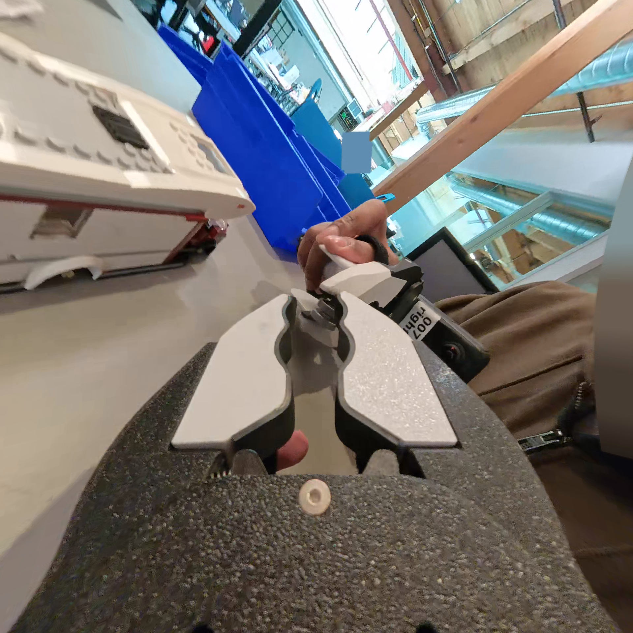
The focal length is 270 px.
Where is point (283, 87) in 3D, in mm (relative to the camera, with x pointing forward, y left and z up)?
(4776, 590, 4112)

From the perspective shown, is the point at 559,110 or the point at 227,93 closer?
the point at 227,93

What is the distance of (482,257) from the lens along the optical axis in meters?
4.73

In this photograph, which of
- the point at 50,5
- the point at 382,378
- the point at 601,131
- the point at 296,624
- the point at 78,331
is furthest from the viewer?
the point at 601,131

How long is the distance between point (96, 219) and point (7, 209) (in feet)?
0.10

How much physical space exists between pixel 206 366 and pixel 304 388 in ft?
0.62

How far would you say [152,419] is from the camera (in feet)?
0.22

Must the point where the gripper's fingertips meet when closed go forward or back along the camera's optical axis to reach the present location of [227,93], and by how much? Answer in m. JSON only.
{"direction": "forward", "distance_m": 0.233}

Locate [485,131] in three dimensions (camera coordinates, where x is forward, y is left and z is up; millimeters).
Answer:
(1457, -929, 1016)

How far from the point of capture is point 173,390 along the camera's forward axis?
0.247 feet

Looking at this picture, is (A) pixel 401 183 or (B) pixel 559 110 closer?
(A) pixel 401 183

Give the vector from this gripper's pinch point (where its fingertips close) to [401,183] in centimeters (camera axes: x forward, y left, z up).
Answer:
(147.2, -51.7, 79.7)

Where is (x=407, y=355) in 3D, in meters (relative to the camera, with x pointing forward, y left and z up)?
(0.088, -0.030, -0.013)

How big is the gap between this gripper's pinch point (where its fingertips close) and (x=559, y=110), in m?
4.83

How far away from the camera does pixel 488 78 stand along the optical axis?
3.96 m

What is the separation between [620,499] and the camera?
19.5cm

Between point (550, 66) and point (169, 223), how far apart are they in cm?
204.1

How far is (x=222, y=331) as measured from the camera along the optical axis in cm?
21.3

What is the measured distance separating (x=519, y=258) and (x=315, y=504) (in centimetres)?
566.5

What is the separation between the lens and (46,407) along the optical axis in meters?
0.11

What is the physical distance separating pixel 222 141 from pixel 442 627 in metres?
0.49

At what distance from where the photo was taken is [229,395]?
0.07 meters

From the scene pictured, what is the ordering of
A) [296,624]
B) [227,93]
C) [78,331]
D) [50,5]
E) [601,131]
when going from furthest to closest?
[601,131]
[227,93]
[50,5]
[78,331]
[296,624]

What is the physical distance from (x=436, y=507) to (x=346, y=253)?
157mm

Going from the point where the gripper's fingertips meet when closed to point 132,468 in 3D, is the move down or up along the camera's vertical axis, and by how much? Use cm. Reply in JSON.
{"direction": "down", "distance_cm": 4.3}

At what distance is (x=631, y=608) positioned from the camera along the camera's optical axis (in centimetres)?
16.2

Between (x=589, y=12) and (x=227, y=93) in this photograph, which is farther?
(x=589, y=12)
